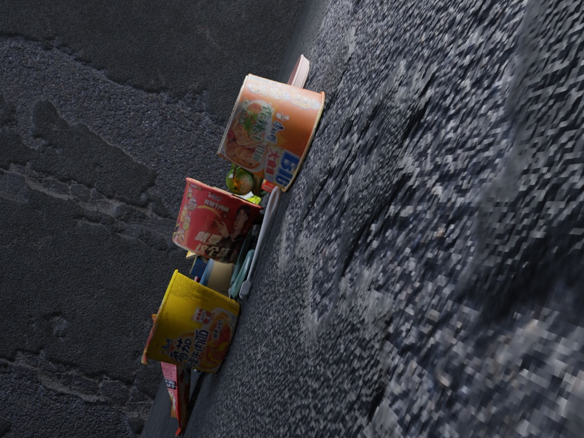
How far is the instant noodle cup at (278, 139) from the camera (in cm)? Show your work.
Opposite edges: (287, 84), (253, 174)
Actual span ≈ 13.5 cm
Span in pixels = √((287 - 253)² + (174 - 84)²) = 96 px
Focal length ≈ 560 px
Distance = focal length × actual span / span in pixels = 560 × 13.5 / 96 = 78.8 cm
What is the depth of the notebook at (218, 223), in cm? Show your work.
Opposite edges: (183, 194), (256, 218)
Actual span ≈ 16.8 cm
Span in pixels = √((256 - 183)² + (218 - 194)²) = 77 px
Distance = focal length × actual span / span in pixels = 560 × 16.8 / 77 = 122.2 cm
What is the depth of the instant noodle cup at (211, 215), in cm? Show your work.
Opposite edges: (184, 189), (259, 217)
Actual span ≈ 13.2 cm
Span in pixels = √((259 - 184)² + (217 - 189)²) = 80 px
Distance = focal length × actual span / span in pixels = 560 × 13.2 / 80 = 92.4 cm
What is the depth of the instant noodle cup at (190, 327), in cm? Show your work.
Opposite edges: (180, 272), (143, 364)
Actual span ≈ 14.4 cm
Span in pixels = √((180 - 143)² + (364 - 272)²) = 99 px
Distance = focal length × actual span / span in pixels = 560 × 14.4 / 99 = 81.5 cm
